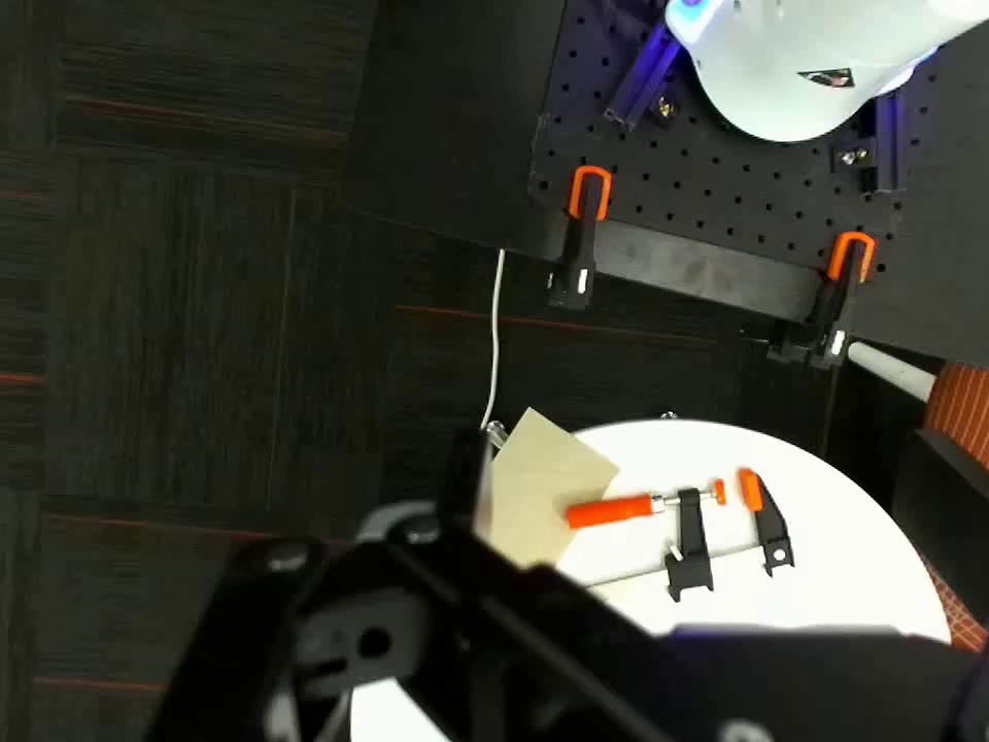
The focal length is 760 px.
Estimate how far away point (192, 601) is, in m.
1.445
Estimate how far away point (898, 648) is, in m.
0.093
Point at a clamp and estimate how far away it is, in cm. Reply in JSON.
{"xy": [591, 178], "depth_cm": 57.9}
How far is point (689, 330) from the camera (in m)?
1.456
